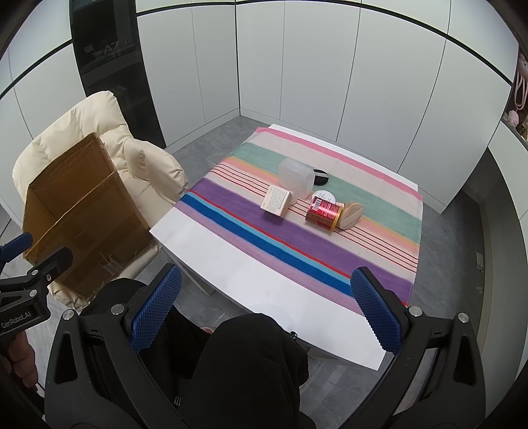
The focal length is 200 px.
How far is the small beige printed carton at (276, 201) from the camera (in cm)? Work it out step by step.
True span ≈ 5.3 cm
Edges: (271, 213), (283, 188)
Apparent span = √((283 − 271)² + (213 − 188)²) = 28 px
Distance = focal length × true span ÷ apparent span = 200 × 5.3 ÷ 28 = 37.9 cm
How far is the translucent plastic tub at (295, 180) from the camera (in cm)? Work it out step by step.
True span ≈ 9.5 cm
Edges: (284, 159), (307, 196)
Apparent span = √((307 − 284)² + (196 − 159)²) = 44 px
Distance = focal length × true span ÷ apparent span = 200 × 9.5 ÷ 44 = 43.2 cm
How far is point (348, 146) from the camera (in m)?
1.249
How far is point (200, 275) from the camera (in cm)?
35.6
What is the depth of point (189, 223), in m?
0.425
